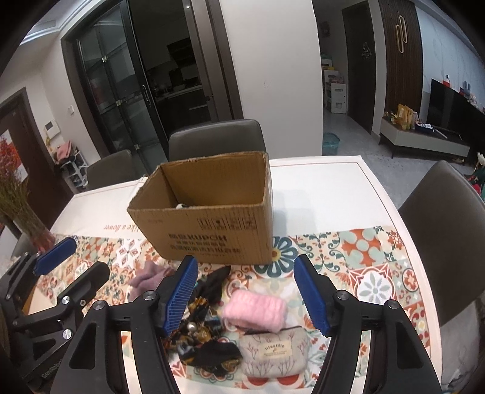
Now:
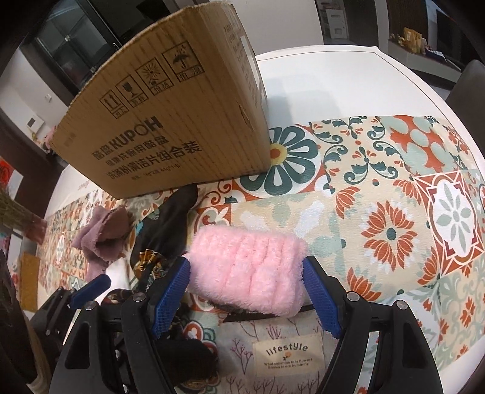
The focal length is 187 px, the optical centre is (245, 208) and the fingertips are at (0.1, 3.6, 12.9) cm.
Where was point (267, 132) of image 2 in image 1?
[272, 242]
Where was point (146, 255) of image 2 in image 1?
[199, 300]
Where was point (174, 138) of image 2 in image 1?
[229, 245]
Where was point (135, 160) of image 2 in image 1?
[198, 247]
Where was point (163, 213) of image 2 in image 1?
[210, 279]
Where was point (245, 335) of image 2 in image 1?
[254, 341]
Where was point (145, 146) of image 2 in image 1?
[210, 244]
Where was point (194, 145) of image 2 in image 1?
[238, 250]
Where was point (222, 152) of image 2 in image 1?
[250, 255]
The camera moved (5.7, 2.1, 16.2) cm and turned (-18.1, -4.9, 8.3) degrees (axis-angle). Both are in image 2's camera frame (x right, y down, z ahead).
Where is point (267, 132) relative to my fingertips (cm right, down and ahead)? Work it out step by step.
Same point in image 1: (272, 242)
Lens distortion: too large to triangulate
Depth by eye ≈ 17.8 cm
Right of the camera ≈ 2.3 cm
Down from the camera ≈ -7.8 cm
From the fingertips = (right, down, depth) - fingertips = (2.3, -7.8, 17.8) - (0.1, 3.6, 12.9) = (2.2, -11.4, 4.9) cm
Between the fingers? no
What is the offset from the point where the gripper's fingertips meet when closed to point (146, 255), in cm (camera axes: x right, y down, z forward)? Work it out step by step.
Same point in image 1: (199, 300)
Lens distortion: too large to triangulate
Depth by eye ≈ 15.1 cm
Right of the camera ≈ -9.1 cm
Down from the camera ≈ 4.3 cm
From the fingertips = (right, down, depth) - fingertips = (-9.1, 4.3, 15.1) - (0.1, 3.6, 12.9) = (-9.2, 0.7, 2.2) cm
Between the fingers? no
